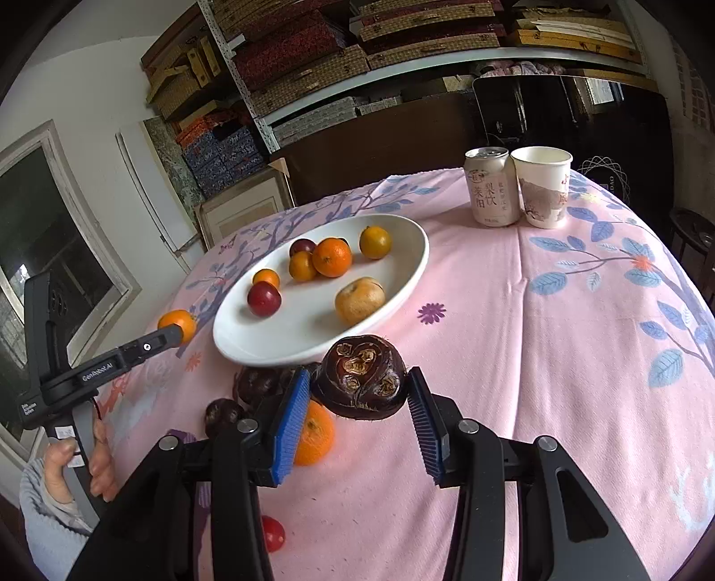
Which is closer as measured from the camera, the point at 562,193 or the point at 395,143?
the point at 562,193

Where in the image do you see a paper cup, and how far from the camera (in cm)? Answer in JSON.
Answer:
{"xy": [543, 186], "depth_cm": 22.0}

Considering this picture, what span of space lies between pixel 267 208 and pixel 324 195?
0.936 ft

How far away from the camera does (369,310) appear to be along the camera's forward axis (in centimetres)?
21.6

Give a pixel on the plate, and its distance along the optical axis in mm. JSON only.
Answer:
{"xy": [277, 340], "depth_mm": 268}

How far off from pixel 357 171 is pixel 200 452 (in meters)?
1.166

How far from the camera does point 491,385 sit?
6.50 inches

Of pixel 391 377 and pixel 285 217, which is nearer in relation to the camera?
pixel 391 377

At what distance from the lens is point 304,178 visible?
1.130 m

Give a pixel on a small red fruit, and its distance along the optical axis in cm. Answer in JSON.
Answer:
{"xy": [273, 533], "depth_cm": 11.8}

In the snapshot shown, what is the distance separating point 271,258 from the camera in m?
0.384

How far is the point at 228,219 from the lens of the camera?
1.285 metres

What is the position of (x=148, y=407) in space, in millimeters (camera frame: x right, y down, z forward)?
(-289, 141, 276)

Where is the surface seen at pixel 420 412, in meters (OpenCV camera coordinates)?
(0.022, 0.038, 0.092)

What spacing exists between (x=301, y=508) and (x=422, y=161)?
112.3 cm

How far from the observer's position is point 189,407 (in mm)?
252

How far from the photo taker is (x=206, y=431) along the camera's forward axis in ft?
0.670

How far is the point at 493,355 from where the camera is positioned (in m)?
0.181

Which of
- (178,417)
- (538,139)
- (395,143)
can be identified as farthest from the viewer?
(395,143)

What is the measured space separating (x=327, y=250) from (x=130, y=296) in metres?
1.351

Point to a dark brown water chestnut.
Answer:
(364, 378)

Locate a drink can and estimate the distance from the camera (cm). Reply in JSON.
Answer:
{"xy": [490, 186], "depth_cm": 26.2}
